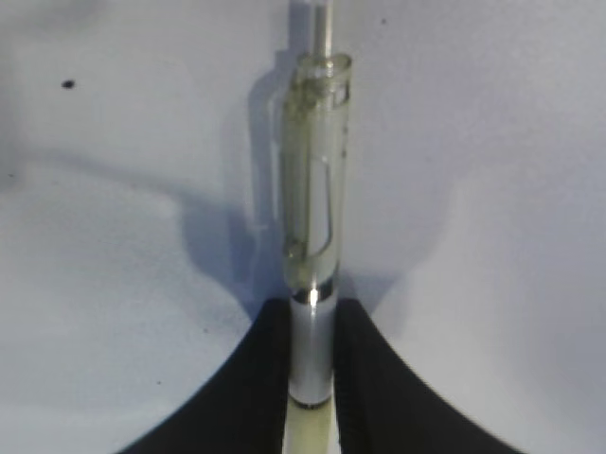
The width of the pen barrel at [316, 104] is 0.5 inches.
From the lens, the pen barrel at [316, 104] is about 3.7 inches away.
